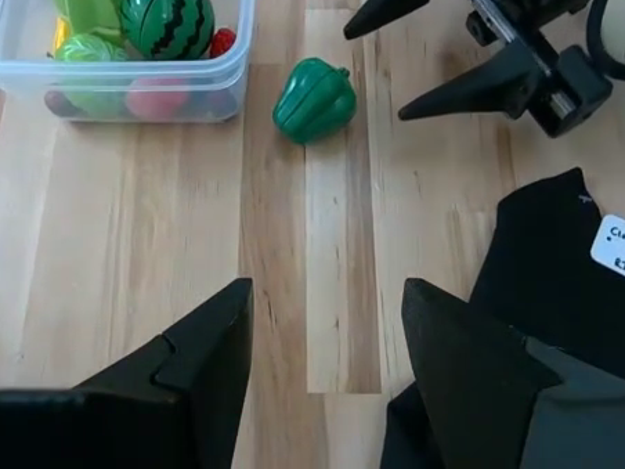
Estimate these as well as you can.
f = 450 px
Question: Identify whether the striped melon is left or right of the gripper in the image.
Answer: left

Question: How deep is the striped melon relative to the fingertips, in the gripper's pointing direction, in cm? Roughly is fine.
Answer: around 21 centimetres

